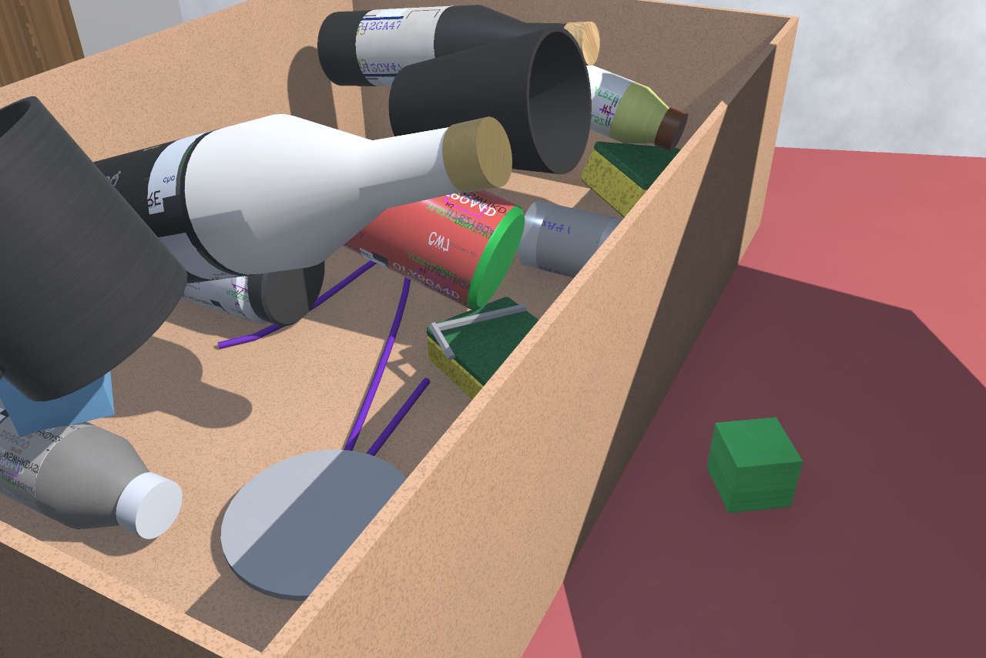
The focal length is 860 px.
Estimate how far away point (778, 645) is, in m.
0.395
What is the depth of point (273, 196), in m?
0.395
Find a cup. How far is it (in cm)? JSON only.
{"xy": [505, 96], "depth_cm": 49.7}
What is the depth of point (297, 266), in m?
0.426
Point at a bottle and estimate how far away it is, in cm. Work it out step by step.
Position in the image: (85, 478)
Edges: (71, 527), (97, 426)
Size in the image = sqrt((97 - 71)^2 + (527 - 426)^2) = 104 px
True size: about 5.1 cm
Distance from the camera = focal length * true size / size in the image = 860 * 5.1 / 104 = 42.2 cm
